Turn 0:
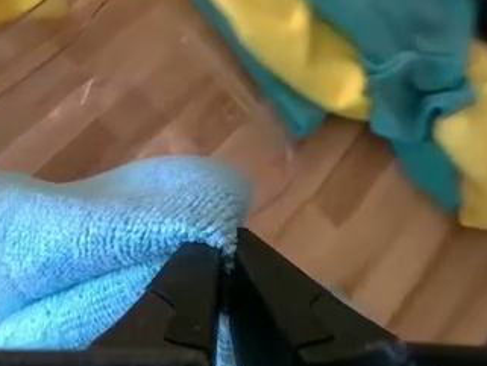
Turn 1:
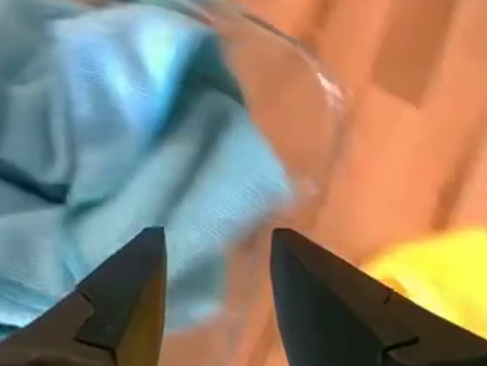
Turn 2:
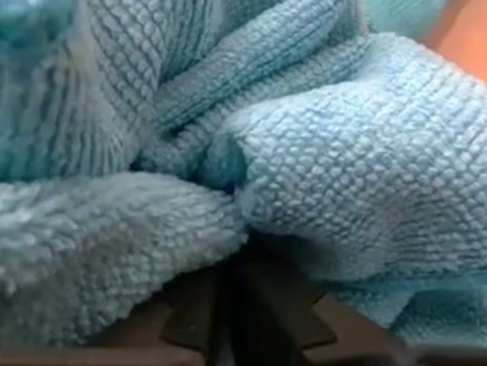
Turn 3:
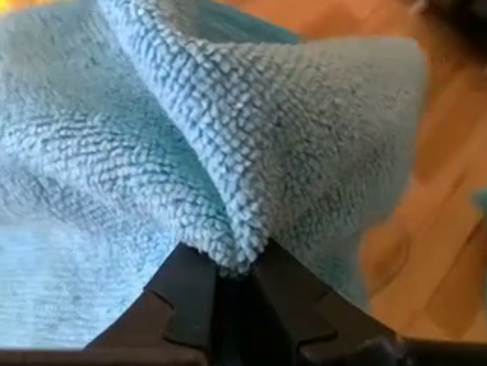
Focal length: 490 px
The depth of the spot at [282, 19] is 52.1 centimeters.
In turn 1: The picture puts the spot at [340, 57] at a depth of 28.5 centimeters.
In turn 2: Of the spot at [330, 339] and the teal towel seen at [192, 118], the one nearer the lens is the spot at [330, 339].
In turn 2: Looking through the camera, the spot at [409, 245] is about 8.9 centimeters away.
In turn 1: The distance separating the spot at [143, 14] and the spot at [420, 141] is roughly 20.1 centimeters.
